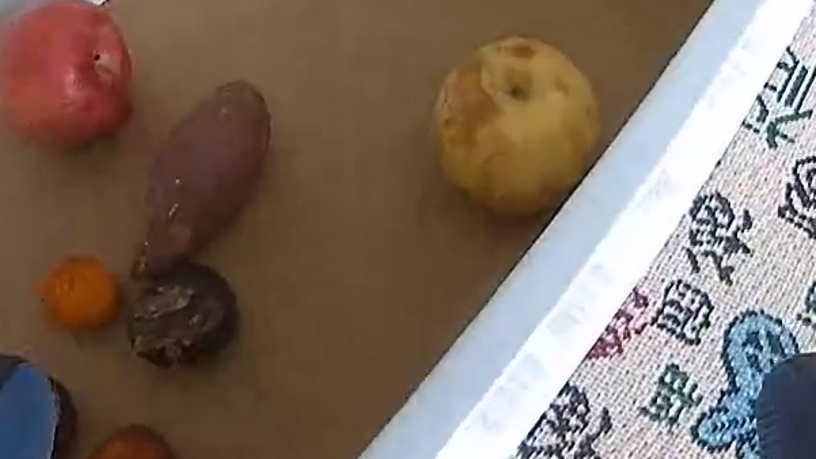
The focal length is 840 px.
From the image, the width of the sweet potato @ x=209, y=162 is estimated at 0.041 m.
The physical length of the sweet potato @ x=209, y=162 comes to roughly 0.080 m.
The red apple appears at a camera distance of 0.331 m.
